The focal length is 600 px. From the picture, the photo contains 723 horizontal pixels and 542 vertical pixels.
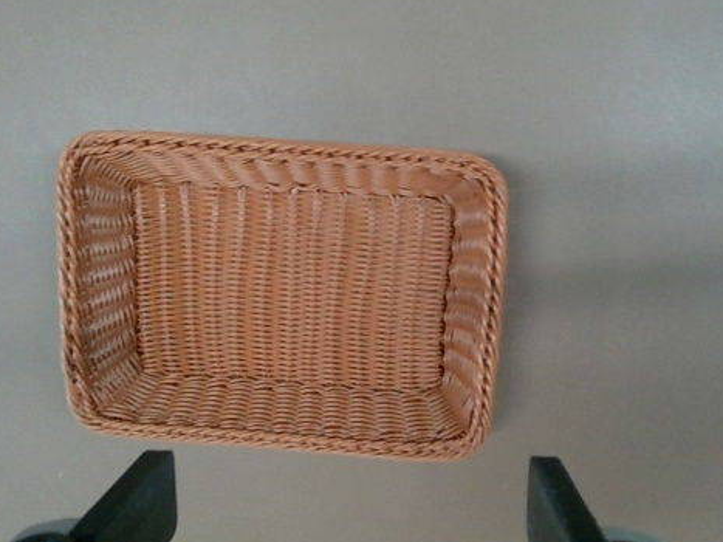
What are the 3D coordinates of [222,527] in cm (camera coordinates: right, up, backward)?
(-13.1, -24.2, -57.4)

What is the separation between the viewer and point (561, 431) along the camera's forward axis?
0.536 meters

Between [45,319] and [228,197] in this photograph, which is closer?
[228,197]

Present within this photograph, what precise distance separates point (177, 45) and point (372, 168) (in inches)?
7.77

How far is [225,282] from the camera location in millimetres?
530

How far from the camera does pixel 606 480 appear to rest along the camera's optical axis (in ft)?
1.776

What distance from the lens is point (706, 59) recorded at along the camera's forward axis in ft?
1.554

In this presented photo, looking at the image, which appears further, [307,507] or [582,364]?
[307,507]

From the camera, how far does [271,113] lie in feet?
1.658

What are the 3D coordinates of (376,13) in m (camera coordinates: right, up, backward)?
(0.013, 0.211, -0.486)

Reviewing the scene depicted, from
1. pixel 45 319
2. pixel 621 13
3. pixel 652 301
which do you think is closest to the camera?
pixel 621 13

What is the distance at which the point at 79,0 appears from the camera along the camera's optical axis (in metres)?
0.500

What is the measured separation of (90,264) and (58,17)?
8.17 inches

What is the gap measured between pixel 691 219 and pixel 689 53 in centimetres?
13.7

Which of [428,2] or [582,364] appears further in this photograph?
[582,364]

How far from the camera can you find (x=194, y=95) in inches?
19.96

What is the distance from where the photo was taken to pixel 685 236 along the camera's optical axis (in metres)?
0.499

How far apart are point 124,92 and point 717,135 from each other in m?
0.499

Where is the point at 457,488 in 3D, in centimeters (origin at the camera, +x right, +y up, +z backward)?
(8.9, -20.1, -55.2)

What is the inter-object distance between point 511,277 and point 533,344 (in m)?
0.063

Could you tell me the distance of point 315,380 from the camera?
0.542 m

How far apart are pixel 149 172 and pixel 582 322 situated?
0.391 metres

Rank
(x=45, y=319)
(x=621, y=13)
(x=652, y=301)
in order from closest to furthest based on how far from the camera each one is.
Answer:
1. (x=621, y=13)
2. (x=652, y=301)
3. (x=45, y=319)
